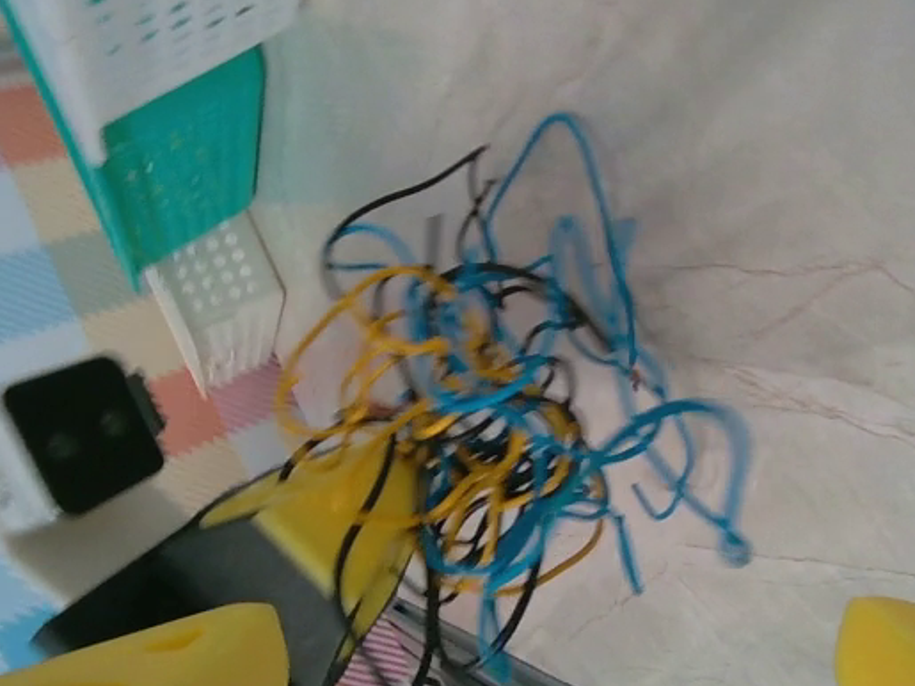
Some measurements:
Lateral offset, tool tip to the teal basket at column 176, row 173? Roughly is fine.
0.22 metres to the left
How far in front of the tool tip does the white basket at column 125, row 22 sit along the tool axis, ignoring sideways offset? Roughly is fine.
0.18 metres
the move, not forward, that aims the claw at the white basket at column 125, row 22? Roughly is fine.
0.14 metres to the left, 0.08 metres up
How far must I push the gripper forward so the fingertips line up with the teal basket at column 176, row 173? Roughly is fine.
0.35 metres
